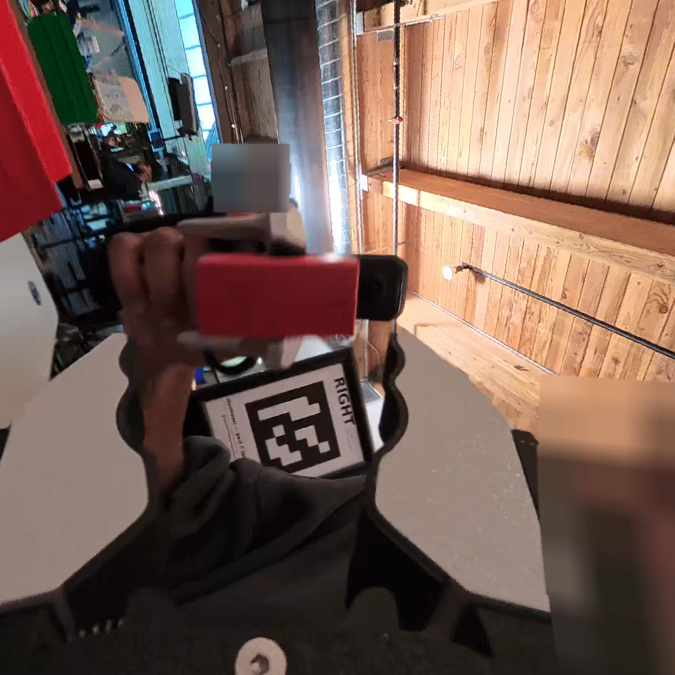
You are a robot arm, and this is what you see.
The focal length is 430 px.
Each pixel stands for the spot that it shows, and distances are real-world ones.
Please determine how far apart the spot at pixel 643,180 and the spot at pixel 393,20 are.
I'd say 1.88 meters.
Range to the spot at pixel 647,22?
Roughly 2.51 meters from the viewpoint.
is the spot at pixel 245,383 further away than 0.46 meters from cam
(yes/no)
Yes
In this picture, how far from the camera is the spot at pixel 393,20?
Somewhere near 3.20 meters.
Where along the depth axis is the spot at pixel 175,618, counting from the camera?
Looks like 0.05 meters.
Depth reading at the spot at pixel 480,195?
3.45 meters from the camera.
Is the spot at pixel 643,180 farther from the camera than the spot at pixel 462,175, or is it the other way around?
The spot at pixel 462,175 is further away.
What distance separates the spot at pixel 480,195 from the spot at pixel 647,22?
My estimate is 1.16 meters.
